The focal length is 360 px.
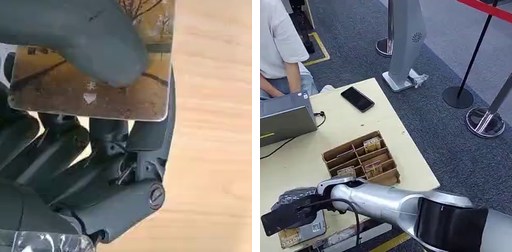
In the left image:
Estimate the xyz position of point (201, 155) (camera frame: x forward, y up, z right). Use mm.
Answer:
(289, -24, 62)

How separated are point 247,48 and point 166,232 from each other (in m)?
0.17

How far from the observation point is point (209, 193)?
30.9 cm

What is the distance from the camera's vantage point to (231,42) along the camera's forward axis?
24.6cm

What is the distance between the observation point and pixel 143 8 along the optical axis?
11.7 cm

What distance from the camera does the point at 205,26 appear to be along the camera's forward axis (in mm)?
237

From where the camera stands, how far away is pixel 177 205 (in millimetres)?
309

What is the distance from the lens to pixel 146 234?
1.046 feet

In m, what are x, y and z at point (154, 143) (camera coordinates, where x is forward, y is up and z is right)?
(0.127, -0.006, 0.010)

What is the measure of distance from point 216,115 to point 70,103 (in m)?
0.18

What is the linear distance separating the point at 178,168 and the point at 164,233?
69mm

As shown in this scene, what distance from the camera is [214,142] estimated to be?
0.932ft

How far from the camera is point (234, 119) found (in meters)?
0.28

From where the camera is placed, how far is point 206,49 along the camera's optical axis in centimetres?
24.5

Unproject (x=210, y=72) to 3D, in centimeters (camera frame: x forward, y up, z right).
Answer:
(25.4, 3.8, 6.0)
